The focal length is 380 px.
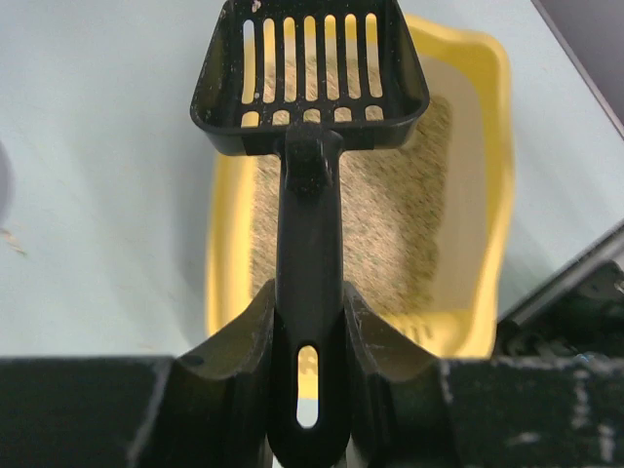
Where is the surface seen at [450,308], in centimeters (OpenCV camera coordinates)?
(14.3, 7.6, 40.2)

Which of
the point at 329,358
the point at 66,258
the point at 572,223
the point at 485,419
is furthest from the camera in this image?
the point at 572,223

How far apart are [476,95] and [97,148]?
416mm

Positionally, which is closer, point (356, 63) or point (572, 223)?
point (356, 63)

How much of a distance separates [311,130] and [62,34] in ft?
1.523

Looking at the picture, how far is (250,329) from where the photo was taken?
98 millimetres

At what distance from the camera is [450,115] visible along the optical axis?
45.0 cm

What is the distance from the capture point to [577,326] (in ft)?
1.479

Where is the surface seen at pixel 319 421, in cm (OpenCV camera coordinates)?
(0.1, 4.9, 10.0)

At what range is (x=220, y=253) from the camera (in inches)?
12.77

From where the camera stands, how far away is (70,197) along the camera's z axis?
0.410m

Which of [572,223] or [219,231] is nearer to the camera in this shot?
[219,231]

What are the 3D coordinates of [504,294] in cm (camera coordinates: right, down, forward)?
(24.0, 7.4, 48.2)

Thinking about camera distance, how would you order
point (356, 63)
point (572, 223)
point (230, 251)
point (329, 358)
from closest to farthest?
point (329, 358), point (356, 63), point (230, 251), point (572, 223)

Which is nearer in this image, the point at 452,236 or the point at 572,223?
the point at 452,236

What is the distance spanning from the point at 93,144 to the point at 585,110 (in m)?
0.655

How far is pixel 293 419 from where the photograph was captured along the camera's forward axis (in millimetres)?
101

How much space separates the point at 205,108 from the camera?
0.166m

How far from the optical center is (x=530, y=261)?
495 mm

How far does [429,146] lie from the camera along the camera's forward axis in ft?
1.507

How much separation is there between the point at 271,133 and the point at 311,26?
0.303 feet

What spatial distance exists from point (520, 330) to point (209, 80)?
46.5 cm

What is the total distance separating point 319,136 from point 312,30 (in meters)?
0.112
